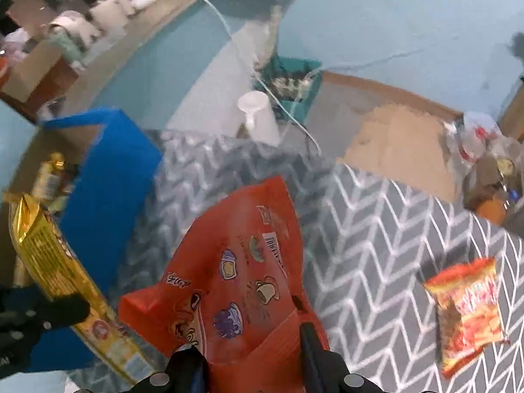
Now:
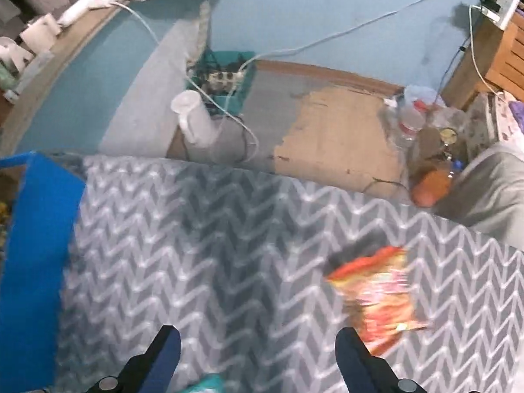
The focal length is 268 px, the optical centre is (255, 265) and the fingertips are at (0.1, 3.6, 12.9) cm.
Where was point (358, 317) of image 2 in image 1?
[452, 326]
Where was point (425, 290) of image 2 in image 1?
[503, 307]
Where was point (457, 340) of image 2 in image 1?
[523, 360]
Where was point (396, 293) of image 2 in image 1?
[488, 303]
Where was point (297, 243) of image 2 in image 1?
[395, 245]
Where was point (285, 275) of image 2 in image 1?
[382, 276]
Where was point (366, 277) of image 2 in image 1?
[464, 284]
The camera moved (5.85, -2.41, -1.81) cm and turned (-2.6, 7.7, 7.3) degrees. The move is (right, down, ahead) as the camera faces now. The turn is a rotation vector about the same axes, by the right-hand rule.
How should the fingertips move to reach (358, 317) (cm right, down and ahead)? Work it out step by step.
Same point in image 1: (452, 326)
Lens distortion: too large to triangulate
Depth ≈ 22.8 cm
Right of the camera ≈ 9.4 cm
Down from the camera ≈ 4.8 cm
From the fingertips = (right, down, depth) − fingertips = (9.4, 4.8, 22.8) − (0.1, 3.6, 12.9) = (9.3, 1.2, 9.9) cm
If I closed now, would that point be between the fingertips? no
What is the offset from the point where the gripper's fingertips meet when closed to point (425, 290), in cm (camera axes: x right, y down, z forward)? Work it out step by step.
Same point in image 1: (503, 307)
Lens distortion: large, but it mostly cancels out here
With the camera's turn undone = (503, 307) rotated by (2.6, -7.7, -7.3) degrees = (445, 265)
Shift in y = 265 − 290 = -25 px
Pixels from centre = 265 − 265 = 0 px
Depth = (focal length × move down − pixels from centre × move ahead) ÷ shift = (268 × (-2.41) − 0 × (-1.81)) ÷ (-25) = (-645.88 − 0) ÷ (-25) = -645.88 ÷ (-25) = 25.8 cm
Right of the camera ≈ 19.1 cm
Down from the camera ≈ 2.9 cm
From the fingertips = (right, down, depth) − fingertips = (19.1, 2.9, 25.8) − (0.1, 3.6, 12.9) = (19.0, -0.7, 12.9) cm
If I closed now, would that point be between the fingertips? no
